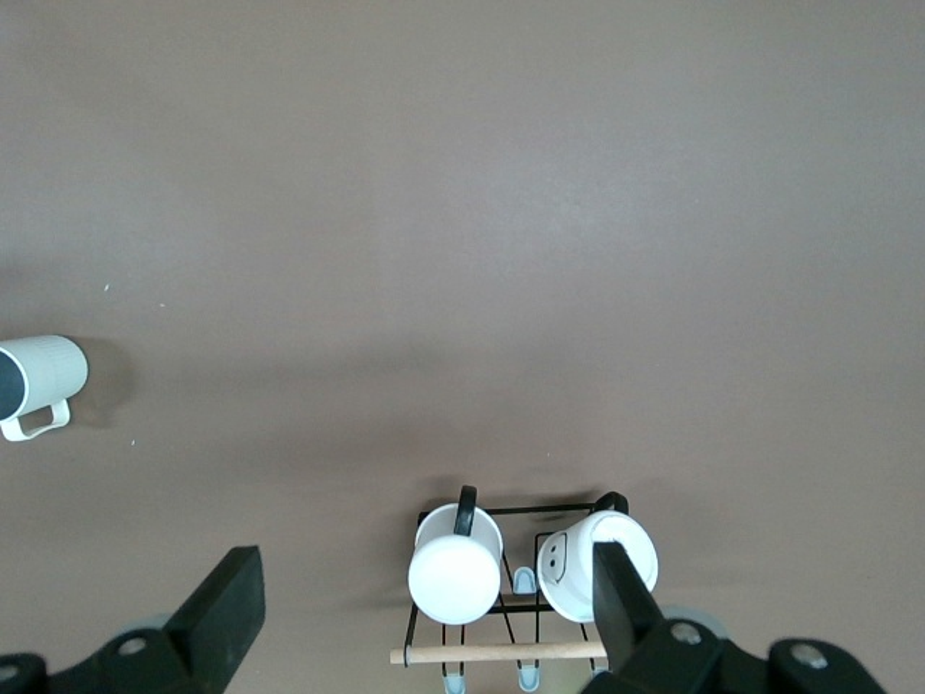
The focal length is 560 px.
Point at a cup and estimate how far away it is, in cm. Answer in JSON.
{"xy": [42, 380], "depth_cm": 57.6}
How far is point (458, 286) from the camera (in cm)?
62.5
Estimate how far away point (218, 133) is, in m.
0.608
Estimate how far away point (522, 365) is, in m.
0.635
